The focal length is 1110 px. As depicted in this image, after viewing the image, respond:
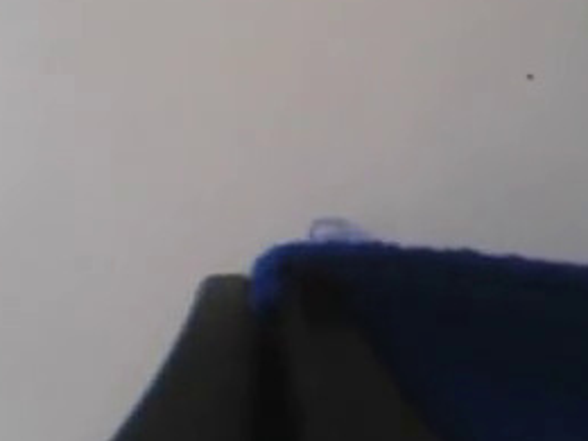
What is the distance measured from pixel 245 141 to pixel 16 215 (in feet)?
0.129

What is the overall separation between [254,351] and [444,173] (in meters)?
0.090

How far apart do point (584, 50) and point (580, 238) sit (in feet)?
0.113

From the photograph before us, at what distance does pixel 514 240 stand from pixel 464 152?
17 mm

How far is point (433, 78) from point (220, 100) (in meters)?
0.037

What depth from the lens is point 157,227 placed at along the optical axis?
18.1 centimetres

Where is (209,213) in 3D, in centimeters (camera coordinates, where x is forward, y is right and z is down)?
(18.2, -1.4, -0.1)

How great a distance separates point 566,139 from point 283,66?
0.049m

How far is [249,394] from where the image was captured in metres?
0.094

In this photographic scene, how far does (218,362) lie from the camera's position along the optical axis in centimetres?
9.8

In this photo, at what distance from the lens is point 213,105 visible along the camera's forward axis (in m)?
0.189

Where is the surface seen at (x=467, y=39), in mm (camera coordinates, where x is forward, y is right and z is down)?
(192, 30, -31)

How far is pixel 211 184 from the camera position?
0.183 m

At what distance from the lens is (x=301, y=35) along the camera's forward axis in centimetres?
19.4

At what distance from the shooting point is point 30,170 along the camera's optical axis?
18.5 centimetres

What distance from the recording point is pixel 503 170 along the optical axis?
18.3 cm

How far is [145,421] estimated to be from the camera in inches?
3.50

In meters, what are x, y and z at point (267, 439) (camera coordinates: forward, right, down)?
(0.103, -0.002, 0.019)
